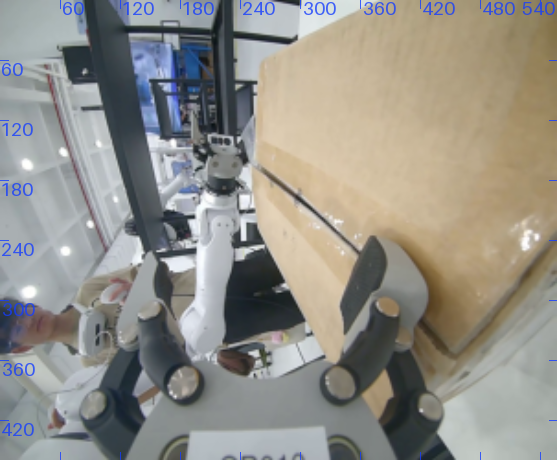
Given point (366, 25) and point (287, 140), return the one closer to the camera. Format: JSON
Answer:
{"result": "point (366, 25)"}
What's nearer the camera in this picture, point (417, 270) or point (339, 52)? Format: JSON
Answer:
{"result": "point (417, 270)"}
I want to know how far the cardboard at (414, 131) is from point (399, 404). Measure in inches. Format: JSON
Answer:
{"result_in": 4.1}
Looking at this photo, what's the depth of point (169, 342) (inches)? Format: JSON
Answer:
{"result_in": 2.8}
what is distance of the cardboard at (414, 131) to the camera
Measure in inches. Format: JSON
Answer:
{"result_in": 3.5}
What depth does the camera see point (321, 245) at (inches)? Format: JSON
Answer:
{"result_in": 6.4}
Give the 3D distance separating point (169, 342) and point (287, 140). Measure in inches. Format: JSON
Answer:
{"result_in": 7.4}
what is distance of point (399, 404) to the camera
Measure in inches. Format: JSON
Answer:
{"result_in": 2.6}
